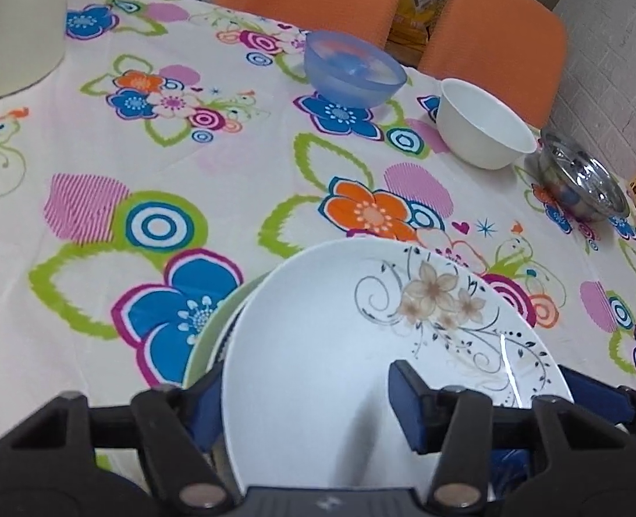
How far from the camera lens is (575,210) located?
413 millimetres

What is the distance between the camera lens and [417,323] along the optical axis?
0.20 metres

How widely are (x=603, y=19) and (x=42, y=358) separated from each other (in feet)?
4.62

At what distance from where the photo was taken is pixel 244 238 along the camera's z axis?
0.25m

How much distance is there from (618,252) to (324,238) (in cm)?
39.1

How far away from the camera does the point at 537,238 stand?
1.198ft

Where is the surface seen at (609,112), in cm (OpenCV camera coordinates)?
(74.2, -37.8, 88.2)

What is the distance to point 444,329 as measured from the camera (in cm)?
19.7

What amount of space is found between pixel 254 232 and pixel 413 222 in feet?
0.40

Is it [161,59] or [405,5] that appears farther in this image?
[405,5]

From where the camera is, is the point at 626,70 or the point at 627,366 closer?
the point at 627,366

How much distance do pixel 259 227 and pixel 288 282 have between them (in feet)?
0.33

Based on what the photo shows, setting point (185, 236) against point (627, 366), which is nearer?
point (185, 236)

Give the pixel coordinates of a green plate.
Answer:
(207,337)

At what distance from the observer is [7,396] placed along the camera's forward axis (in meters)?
0.14

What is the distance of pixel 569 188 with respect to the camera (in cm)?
39.9

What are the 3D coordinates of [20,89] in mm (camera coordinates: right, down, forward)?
(-226, -127, 253)

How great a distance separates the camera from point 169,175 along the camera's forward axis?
254 millimetres
